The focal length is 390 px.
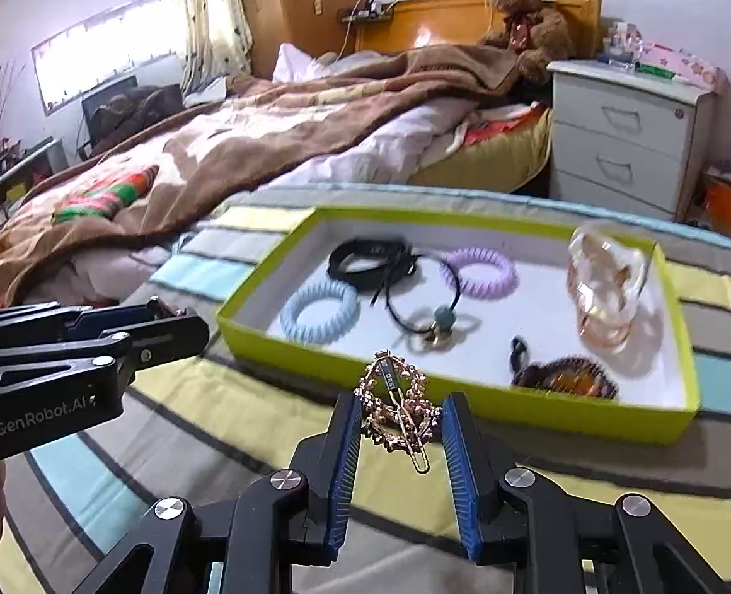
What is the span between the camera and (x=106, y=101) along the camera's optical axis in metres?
1.82

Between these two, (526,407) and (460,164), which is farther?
(460,164)

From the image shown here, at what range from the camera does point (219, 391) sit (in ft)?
0.74

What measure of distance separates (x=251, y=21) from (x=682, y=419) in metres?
2.78

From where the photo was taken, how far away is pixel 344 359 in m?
0.19

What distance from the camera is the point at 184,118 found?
62.41 inches

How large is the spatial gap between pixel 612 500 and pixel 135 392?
0.29 metres

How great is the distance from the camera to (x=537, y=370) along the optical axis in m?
0.18

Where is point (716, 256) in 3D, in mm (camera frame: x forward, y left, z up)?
(241, -314, 40)

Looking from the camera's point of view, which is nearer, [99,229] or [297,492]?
[297,492]

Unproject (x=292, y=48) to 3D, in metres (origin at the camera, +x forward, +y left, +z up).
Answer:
(1.729, 0.413, 1.309)

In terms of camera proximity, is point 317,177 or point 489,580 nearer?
point 489,580

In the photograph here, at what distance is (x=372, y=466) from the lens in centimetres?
17.4

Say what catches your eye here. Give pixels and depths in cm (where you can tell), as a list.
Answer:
- purple coil tie (479,271)
- lime-green box (351,363): 19.1 cm
- gold hair clip (397,408): 12.0 cm
- blue coil tie (319,314)
- brown clip (564,380): 17.7 cm

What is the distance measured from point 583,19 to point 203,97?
212.3cm

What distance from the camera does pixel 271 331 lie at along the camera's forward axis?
0.26 m

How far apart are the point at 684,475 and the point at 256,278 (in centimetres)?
28.7

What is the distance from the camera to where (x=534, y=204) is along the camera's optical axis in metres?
0.34
